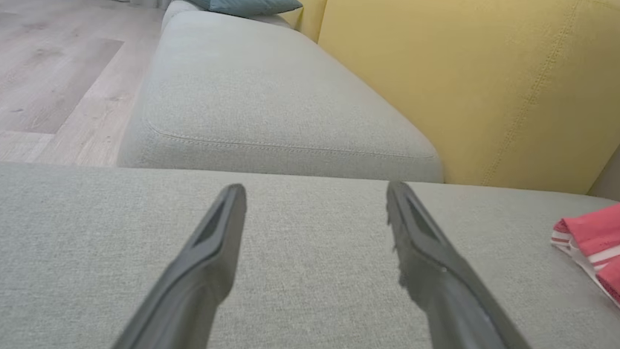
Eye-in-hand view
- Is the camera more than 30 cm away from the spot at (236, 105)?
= Yes
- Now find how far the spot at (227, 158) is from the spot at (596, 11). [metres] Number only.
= 0.618
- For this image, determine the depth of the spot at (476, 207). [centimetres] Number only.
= 42.8
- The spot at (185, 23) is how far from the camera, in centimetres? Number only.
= 111.9
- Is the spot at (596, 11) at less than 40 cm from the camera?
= No
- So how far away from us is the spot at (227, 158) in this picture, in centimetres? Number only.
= 53.4
